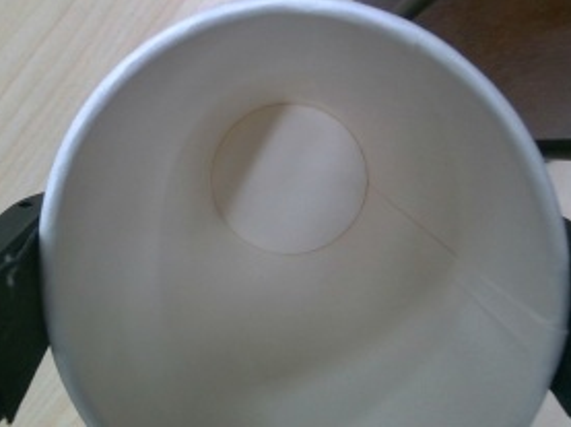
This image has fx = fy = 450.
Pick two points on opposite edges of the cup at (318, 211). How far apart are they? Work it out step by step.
Actual size ~ 7.5 cm
Opposite edges: (44, 211), (557, 211)
Apparent size = 557 - 44 = 513 px
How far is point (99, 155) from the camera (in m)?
0.076
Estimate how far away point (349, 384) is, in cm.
9.3
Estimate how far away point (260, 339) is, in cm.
11.0
